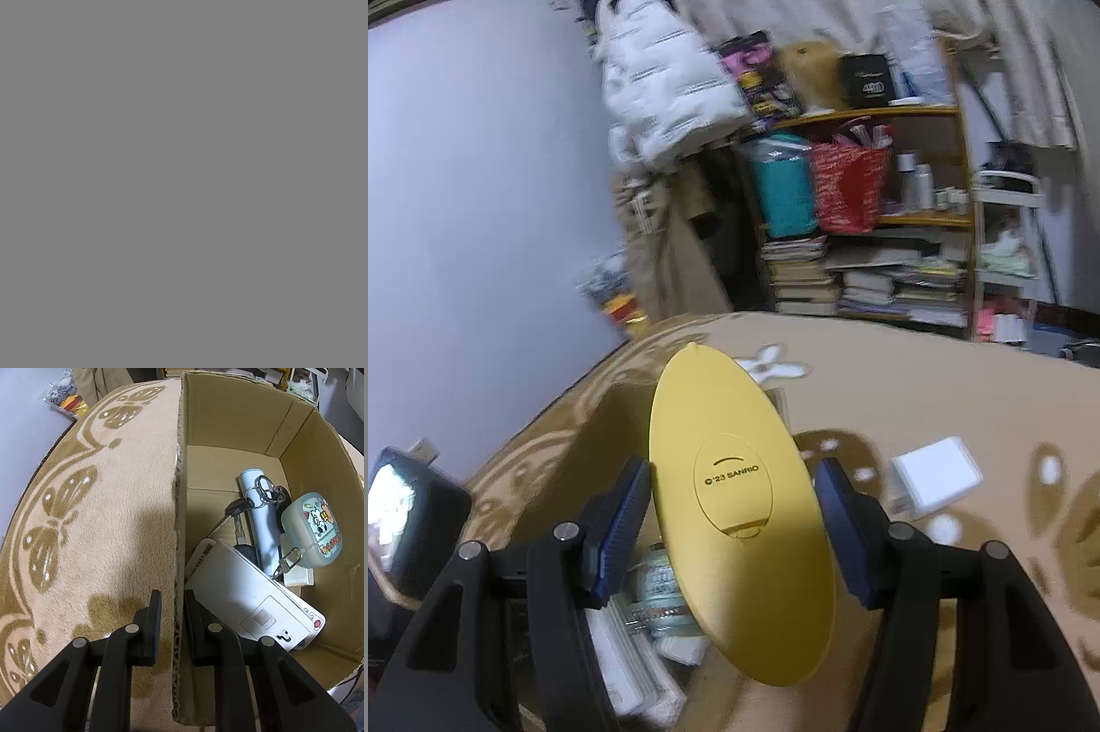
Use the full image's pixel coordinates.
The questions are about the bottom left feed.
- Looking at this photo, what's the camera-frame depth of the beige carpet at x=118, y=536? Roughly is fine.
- Approximately 179 mm.
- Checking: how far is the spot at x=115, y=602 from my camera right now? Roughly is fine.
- Approximately 163 mm.
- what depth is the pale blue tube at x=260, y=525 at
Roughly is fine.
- Approximately 151 mm.
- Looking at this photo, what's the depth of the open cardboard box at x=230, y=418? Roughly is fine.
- Approximately 143 mm.
